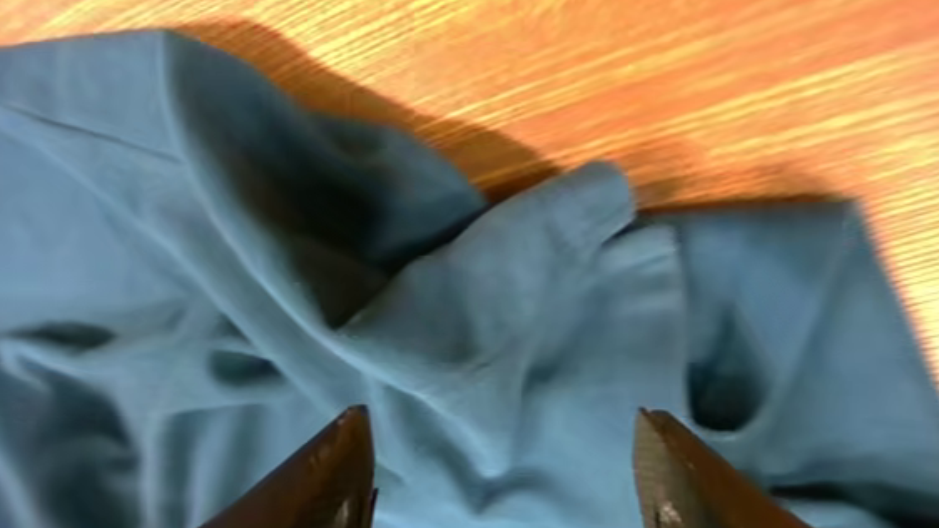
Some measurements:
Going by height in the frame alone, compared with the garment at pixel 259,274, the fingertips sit lower.
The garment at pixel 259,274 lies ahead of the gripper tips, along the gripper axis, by 111 mm.
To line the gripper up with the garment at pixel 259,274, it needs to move 100 mm to the left.
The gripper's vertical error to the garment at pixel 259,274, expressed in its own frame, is 30 mm down.
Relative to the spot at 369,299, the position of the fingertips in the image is lower.
